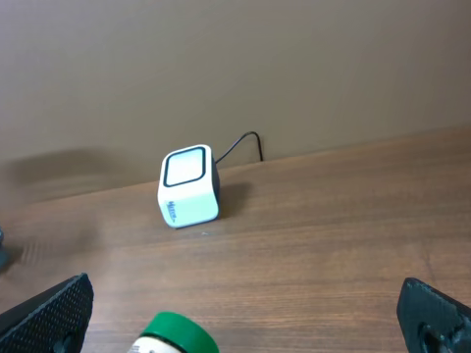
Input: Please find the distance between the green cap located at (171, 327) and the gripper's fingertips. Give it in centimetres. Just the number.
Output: 18
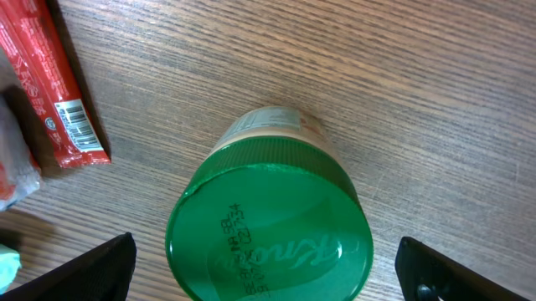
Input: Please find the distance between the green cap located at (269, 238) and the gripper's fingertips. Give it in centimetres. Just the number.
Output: 2
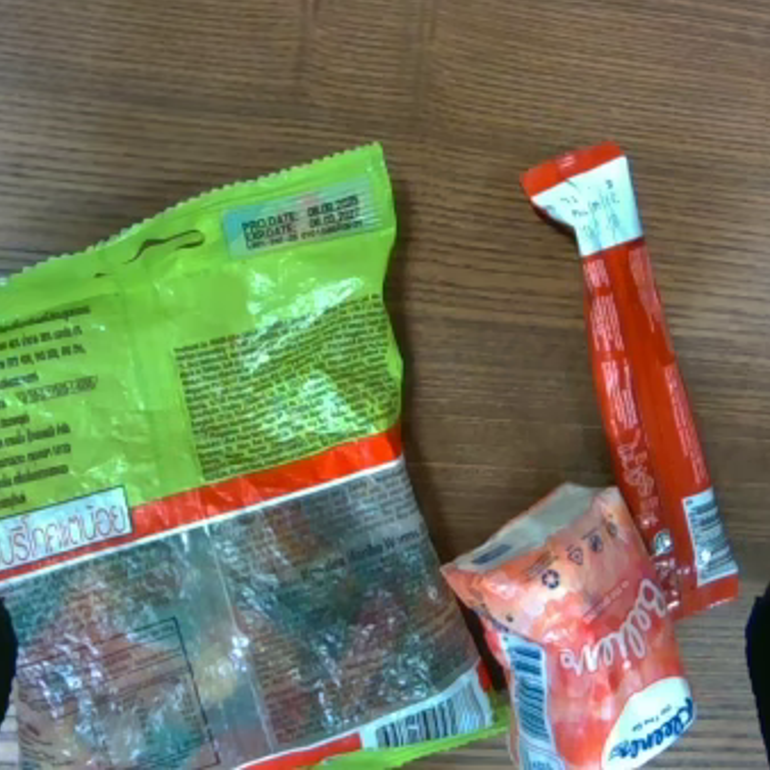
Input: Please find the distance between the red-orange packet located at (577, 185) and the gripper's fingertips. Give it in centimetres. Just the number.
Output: 16
